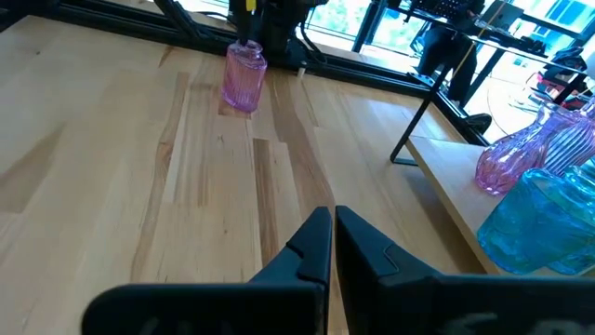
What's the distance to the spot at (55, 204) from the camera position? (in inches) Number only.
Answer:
9.5
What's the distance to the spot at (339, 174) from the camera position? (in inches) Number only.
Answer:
15.0
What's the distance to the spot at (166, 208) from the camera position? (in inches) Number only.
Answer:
10.6
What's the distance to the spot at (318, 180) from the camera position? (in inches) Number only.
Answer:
14.1
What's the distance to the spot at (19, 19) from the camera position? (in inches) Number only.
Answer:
16.6
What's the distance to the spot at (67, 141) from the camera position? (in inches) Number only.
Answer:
11.4
